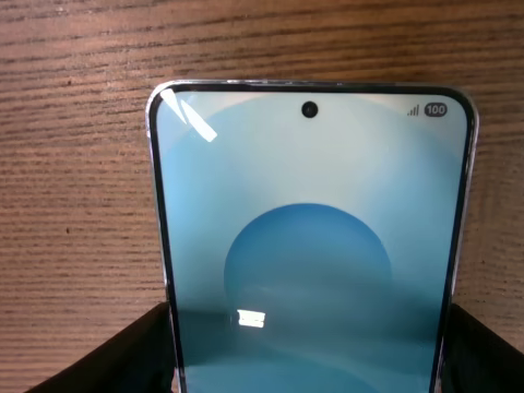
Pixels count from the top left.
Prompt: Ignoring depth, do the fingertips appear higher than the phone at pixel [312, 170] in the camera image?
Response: no

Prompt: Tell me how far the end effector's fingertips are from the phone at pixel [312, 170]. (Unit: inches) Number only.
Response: 1.7

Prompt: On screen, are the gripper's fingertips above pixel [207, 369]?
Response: yes

